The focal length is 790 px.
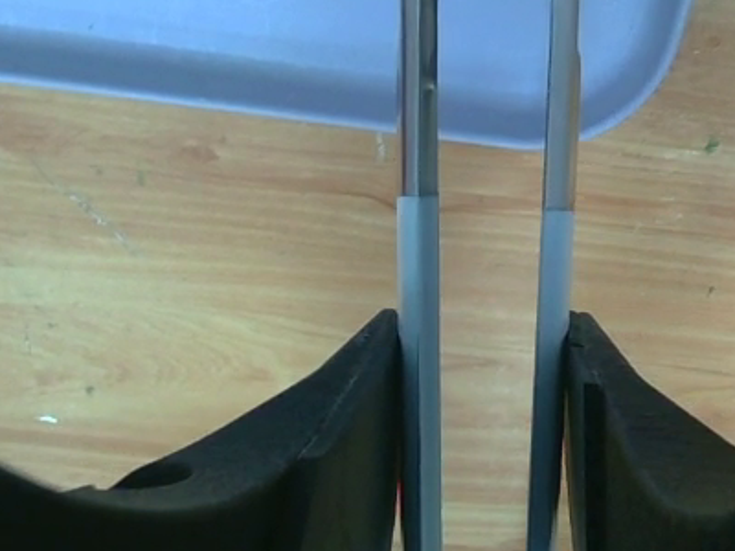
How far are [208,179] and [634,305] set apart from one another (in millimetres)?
136

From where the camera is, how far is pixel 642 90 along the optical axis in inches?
7.17

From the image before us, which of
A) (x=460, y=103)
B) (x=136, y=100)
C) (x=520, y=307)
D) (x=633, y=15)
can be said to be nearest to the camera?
(x=633, y=15)

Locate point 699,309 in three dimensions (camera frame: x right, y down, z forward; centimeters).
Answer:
(10.7, 1.1, 24.2)

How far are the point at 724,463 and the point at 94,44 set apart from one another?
0.19m

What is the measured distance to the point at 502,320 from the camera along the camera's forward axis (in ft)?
0.84

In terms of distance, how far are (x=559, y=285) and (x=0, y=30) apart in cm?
16.0

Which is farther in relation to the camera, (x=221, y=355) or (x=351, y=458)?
(x=221, y=355)

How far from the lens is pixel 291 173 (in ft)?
0.76

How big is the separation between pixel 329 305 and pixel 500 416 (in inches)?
3.04

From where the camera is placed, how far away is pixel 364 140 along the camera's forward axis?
22.1 cm

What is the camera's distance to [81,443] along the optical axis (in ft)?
1.07

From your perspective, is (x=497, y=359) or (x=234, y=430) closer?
(x=234, y=430)

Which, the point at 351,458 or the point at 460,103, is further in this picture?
the point at 460,103

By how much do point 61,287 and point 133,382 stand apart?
4.6 centimetres

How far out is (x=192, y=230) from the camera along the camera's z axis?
250 millimetres

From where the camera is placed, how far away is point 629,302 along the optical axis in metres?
0.24

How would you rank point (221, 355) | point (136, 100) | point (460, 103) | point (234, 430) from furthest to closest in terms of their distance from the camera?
point (221, 355), point (136, 100), point (460, 103), point (234, 430)

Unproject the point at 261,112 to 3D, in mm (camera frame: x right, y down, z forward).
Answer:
(-25, -41, 202)

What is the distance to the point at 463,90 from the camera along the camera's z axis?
202 millimetres

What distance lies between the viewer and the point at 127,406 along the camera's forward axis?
1.014 ft

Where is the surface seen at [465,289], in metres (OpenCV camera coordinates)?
(0.032, 0.004, 0.250)

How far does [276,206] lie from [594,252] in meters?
0.10
